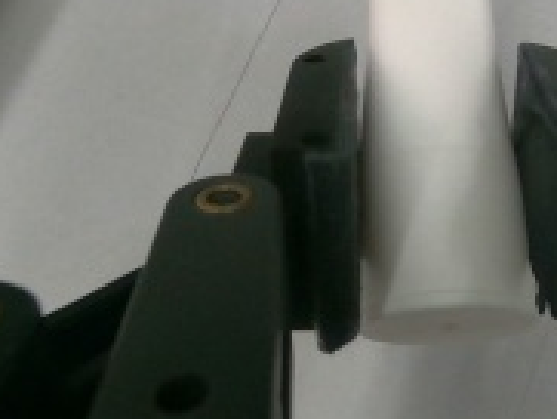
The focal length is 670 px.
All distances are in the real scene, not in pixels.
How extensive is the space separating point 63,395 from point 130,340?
1.6 cm

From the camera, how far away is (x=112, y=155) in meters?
0.177

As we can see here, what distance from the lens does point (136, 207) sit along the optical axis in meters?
0.173

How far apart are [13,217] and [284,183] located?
0.381ft

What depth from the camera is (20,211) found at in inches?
7.06

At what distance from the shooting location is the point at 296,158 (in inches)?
3.19

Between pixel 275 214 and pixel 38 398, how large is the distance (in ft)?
0.096

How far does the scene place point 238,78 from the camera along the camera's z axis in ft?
0.568

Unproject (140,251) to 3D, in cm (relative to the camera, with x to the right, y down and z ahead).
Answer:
(-3.2, 1.0, 17.0)

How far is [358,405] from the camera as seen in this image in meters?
0.152

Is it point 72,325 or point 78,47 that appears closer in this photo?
point 72,325

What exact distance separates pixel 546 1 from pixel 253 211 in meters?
0.121

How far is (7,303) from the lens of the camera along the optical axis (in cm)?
7.0

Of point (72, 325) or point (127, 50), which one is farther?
point (127, 50)

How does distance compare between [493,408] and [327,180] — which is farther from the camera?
[493,408]

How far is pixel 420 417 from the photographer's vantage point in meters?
0.148

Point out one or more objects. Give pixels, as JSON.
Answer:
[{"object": "white stick", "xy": [438, 87]}]

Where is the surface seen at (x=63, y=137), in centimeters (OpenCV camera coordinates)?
(-5.4, -1.9, 18.1)
